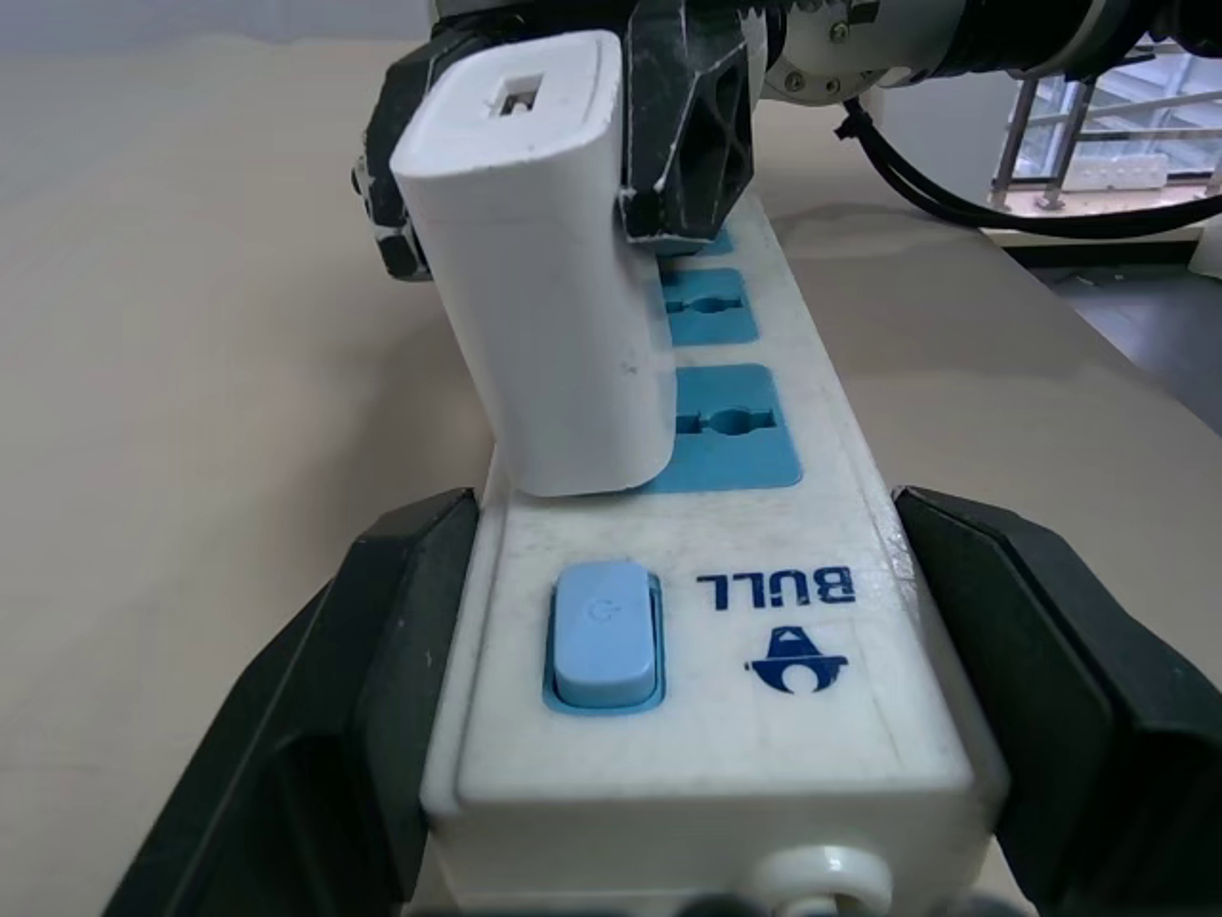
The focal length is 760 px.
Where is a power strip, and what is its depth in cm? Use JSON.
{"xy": [812, 763], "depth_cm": 7.1}
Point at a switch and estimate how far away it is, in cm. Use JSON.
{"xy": [604, 654], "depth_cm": 7.7}
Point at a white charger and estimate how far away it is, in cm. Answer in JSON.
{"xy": [506, 157], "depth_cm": 7.4}
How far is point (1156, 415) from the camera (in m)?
0.18
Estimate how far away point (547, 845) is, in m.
0.07
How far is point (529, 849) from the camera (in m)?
0.07
